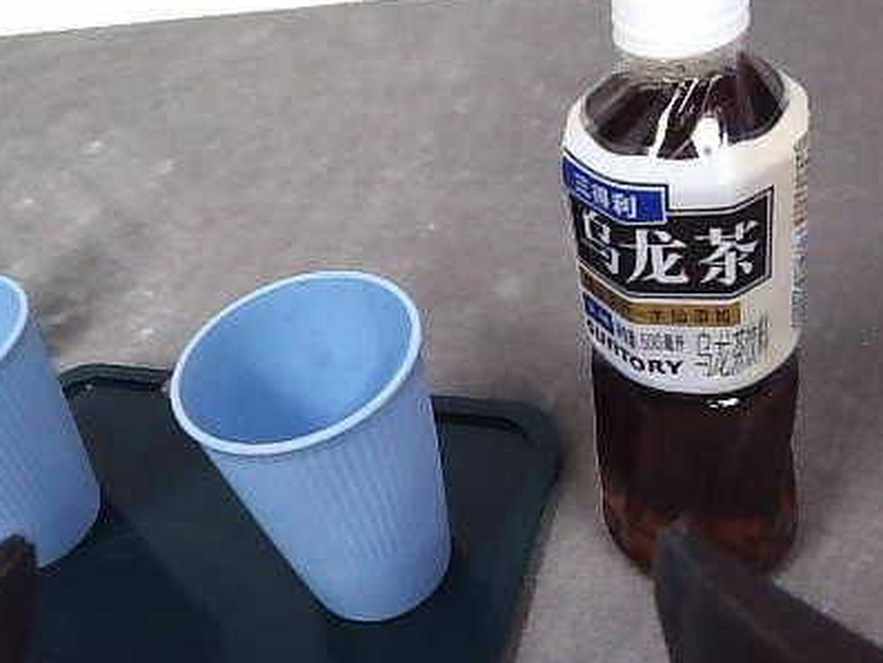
Question: If I pad the canvas so the bottle at pixel (686,147) ends up centred, which side needs the extra padding, left or right?
Answer: right

Question: If this photo were printed on thin paper, held up to a light and viewed from the back, on which side would the bottle at pixel (686,147) be: right or left?
Answer: left

Question: If this photo were placed immediately to the right of another photo, would the dark tray at pixel (176,621) be closer to the join than to this photo's outer edge?
Answer: yes

